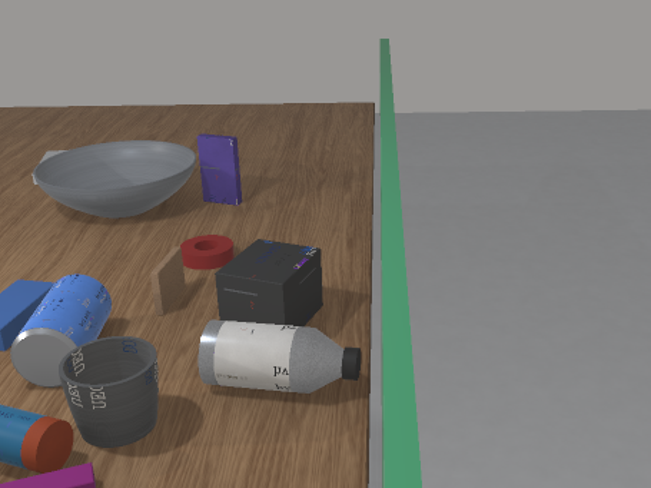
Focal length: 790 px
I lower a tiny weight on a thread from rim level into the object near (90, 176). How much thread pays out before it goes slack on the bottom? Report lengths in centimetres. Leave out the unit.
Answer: 7
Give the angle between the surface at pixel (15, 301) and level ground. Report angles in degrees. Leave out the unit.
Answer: 0
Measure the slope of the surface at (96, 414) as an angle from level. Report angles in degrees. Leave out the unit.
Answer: 84
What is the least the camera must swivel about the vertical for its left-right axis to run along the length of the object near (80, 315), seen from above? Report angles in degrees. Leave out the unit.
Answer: 90
